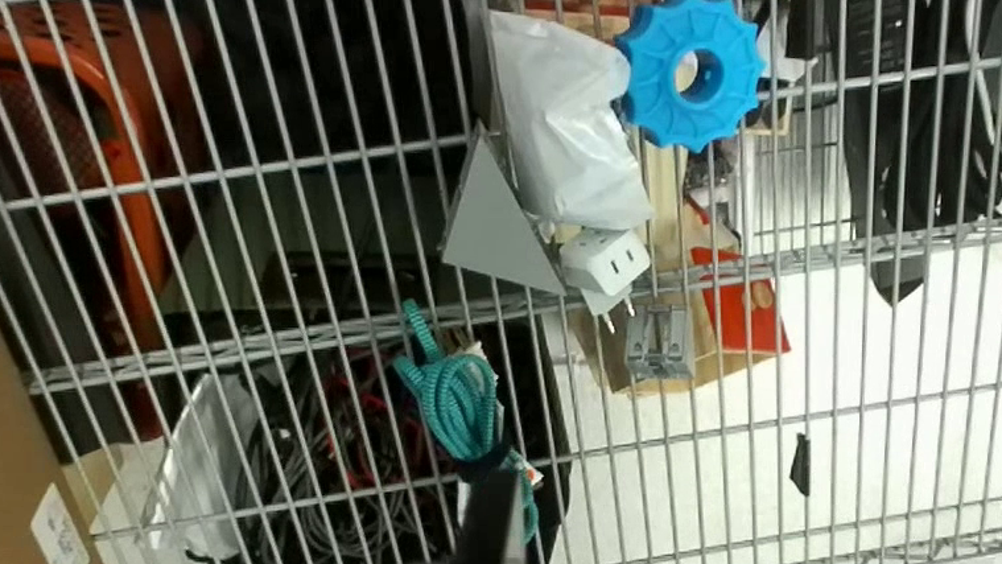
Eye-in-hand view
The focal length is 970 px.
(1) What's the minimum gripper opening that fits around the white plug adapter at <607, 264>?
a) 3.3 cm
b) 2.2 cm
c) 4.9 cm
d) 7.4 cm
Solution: c) 4.9 cm
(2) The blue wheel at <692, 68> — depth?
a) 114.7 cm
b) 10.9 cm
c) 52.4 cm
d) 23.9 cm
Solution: c) 52.4 cm
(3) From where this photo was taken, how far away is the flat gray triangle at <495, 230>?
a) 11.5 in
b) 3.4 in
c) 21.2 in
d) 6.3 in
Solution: c) 21.2 in
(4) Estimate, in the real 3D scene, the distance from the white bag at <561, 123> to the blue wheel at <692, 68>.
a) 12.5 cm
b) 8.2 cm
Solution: b) 8.2 cm
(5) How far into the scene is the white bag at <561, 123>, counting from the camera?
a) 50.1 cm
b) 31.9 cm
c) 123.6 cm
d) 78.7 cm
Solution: a) 50.1 cm
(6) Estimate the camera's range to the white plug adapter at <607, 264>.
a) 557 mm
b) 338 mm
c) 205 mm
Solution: a) 557 mm
